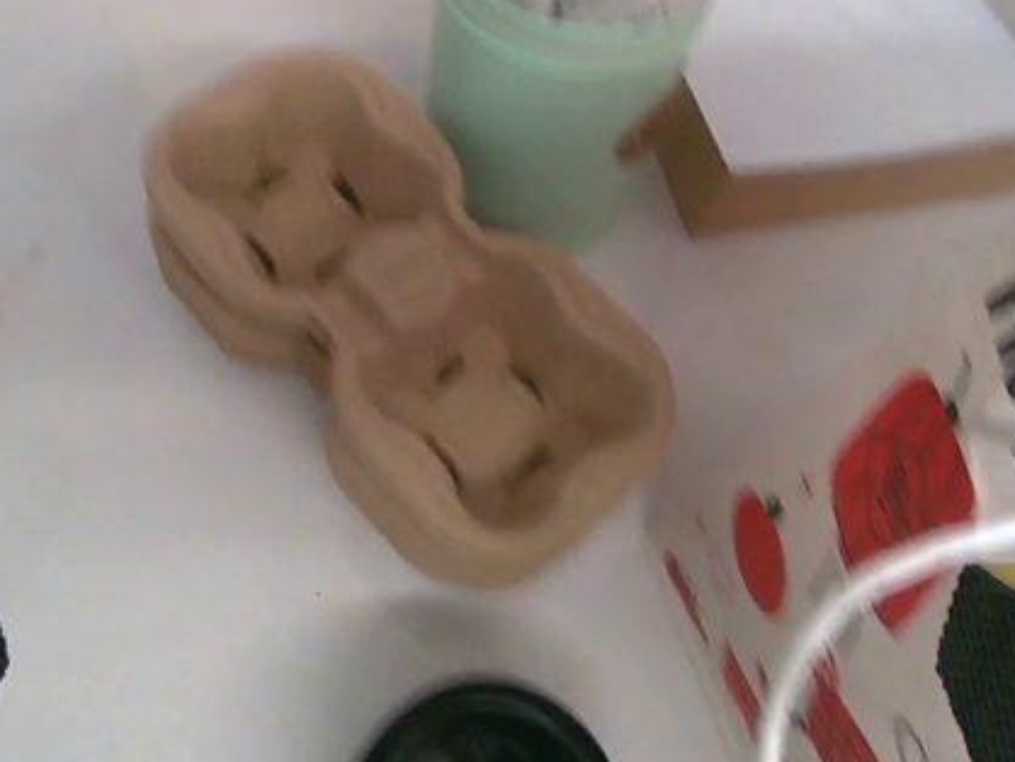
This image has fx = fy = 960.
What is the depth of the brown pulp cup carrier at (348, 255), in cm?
34.7
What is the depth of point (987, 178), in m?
0.481
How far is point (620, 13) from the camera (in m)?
0.327
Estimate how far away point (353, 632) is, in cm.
36.3
